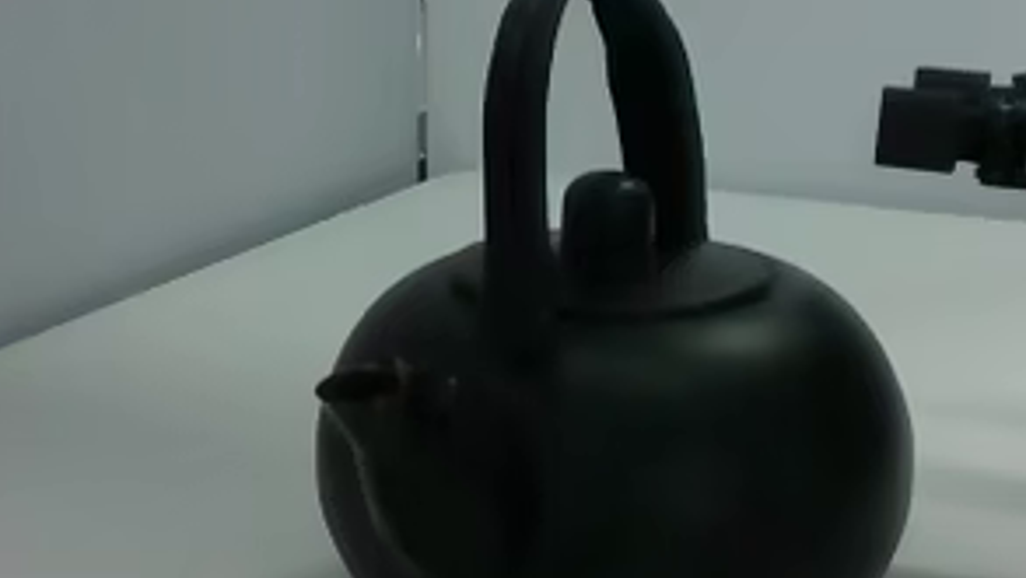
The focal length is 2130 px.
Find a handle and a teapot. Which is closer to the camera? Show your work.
Handle: pixel (649, 68), depth ≈ 49.3 cm
Teapot: pixel (618, 436), depth ≈ 43.2 cm
Comparison: 43.2 < 49.3
Closer: teapot
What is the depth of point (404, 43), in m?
0.983
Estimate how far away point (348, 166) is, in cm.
95.3
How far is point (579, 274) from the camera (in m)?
0.466
